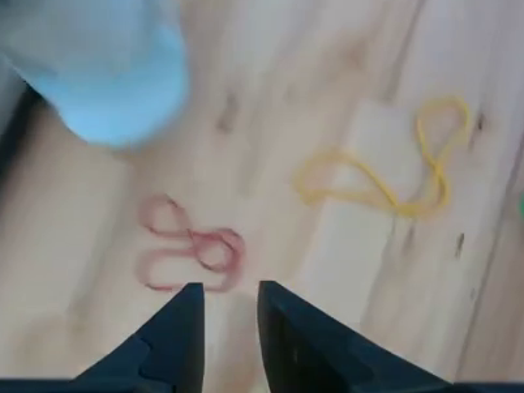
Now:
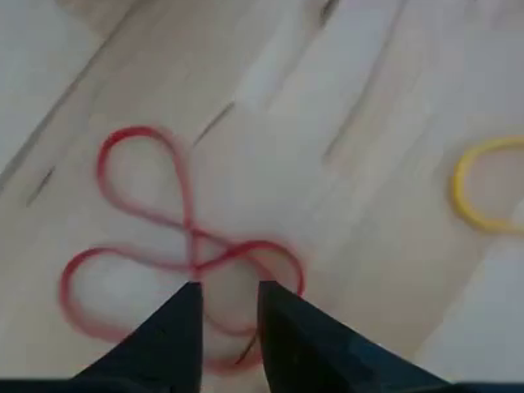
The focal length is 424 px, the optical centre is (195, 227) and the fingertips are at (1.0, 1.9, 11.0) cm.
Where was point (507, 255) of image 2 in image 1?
[331, 209]
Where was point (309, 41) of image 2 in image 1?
[221, 142]
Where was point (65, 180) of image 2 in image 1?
[129, 228]
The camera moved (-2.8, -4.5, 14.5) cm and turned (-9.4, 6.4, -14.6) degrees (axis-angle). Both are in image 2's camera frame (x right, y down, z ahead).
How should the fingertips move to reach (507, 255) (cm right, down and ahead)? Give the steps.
Same point in image 1: (331, 209)
Lens distortion: small
With the camera's turn undone = (331, 209) rotated by (9.4, -6.4, 14.6) degrees = (291, 169)
Disparity in x = 291 − 507 = -216 px
Pixels from centre = 291 − 195 = 96 px
Depth = (focal length × move right − pixels from centre × move ahead) ÷ disparity = (424 × (-2.8) − 96 × 14.5) ÷ (-216) = (-1187.2 − 1392) ÷ (-216) = -2579.2 ÷ (-216) = 11.9 cm
Right of the camera = (x − centre x) × depth ÷ focal length = (507 − 195) × 11.9 ÷ 424 = 8.8 cm
Down from the camera = (y − centre y) × depth ÷ focal length = (255 − 227) × 11.9 ÷ 424 = 0.8 cm
Offset = (right, down, depth) − fingertips = (8.8, 0.8, 11.9) − (1.0, 1.9, 11.0) = (7.8, -1.1, 0.9) cm
Is that point where the fingertips would close? no
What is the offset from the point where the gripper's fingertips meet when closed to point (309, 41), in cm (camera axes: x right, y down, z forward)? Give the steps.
Same point in image 1: (221, 142)
Lens distortion: small
With the camera's turn undone = (221, 142) rotated by (9.4, -6.4, 14.6) degrees = (205, 71)
Disparity in x = 205 − 309 = -104 px
Pixels from centre = 205 − 195 = 10 px
Depth = (focal length × move right − pixels from centre × move ahead) ÷ disparity = (424 × (-2.8) − 10 × 14.5) ÷ (-104) = (-1187.2 − 145) ÷ (-104) = -1332.2 ÷ (-104) = 12.8 cm
Right of the camera = (x − centre x) × depth ÷ focal length = (309 − 195) × 12.8 ÷ 424 = 3.4 cm
Down from the camera = (y − centre y) × depth ÷ focal length = (41 − 227) × 12.8 ÷ 424 = -5.6 cm
Offset = (right, down, depth) − fingertips = (3.4, -5.6, 12.8) − (1.0, 1.9, 11.0) = (2.4, -7.5, 1.8) cm
Is that point where the fingertips would close? no
